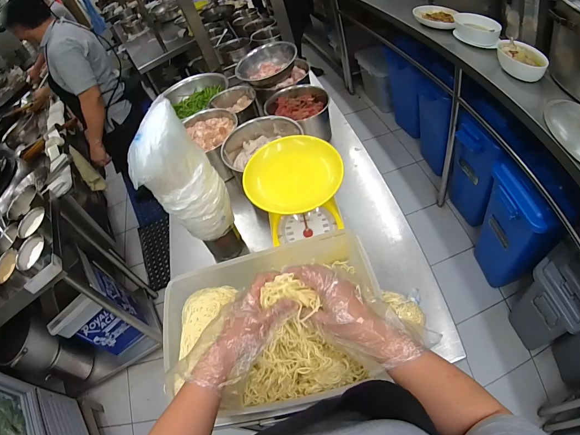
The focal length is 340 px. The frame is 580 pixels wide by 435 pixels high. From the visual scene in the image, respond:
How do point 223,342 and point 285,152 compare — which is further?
point 285,152

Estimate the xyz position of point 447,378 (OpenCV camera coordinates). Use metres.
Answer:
(0.181, 0.171, 0.316)

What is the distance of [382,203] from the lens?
0.781 metres

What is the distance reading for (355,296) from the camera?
0.405 metres

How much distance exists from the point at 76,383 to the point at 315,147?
1702mm

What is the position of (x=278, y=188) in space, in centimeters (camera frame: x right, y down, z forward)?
(-1.7, -4.6, 54.3)

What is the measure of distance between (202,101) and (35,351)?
1165mm

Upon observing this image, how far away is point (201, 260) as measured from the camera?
673 mm

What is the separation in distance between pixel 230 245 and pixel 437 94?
1.192m

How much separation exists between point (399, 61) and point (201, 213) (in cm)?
147.1

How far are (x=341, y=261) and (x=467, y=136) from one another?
0.922 meters

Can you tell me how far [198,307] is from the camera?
1.668ft

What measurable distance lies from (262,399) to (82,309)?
2.969 feet

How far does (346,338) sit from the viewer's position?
1.278 feet

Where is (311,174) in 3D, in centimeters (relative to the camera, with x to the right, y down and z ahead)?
(3.4, -6.7, 53.3)

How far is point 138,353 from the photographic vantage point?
1394 mm

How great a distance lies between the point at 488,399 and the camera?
0.974 feet

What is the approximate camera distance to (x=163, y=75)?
1962 millimetres

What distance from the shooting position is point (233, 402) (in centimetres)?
38.1
